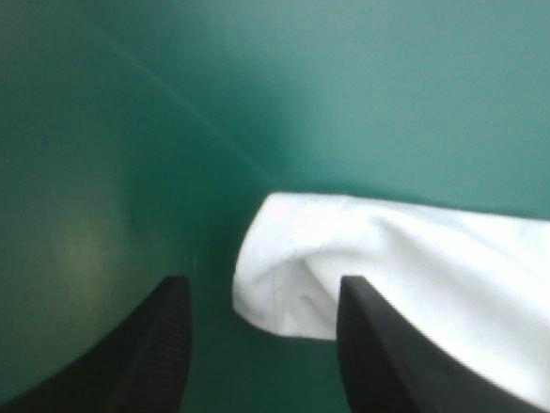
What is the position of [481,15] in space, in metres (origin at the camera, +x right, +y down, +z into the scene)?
(0.060, -0.056, 0.136)

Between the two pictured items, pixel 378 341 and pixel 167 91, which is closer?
pixel 378 341

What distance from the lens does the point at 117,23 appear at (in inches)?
5.29

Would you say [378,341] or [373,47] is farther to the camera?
[373,47]

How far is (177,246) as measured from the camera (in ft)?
0.487

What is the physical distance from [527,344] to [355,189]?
7.7cm

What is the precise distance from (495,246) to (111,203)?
0.121 metres

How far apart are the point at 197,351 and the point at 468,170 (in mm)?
104

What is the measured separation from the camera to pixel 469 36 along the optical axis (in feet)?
0.452

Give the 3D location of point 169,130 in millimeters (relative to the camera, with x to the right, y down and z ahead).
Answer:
(-32, -23, 141)

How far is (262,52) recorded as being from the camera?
0.137 metres

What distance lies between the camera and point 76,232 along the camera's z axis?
14.7 centimetres

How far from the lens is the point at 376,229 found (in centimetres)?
14.6

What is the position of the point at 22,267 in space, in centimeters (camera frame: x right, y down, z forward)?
(-8.1, 1.9, 14.8)

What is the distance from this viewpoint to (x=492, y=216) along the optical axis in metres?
0.148

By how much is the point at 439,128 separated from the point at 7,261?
0.141 meters

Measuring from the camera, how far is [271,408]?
161 millimetres

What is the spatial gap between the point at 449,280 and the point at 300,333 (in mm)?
50

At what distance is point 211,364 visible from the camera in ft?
0.516

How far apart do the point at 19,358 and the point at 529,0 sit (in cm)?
19.4
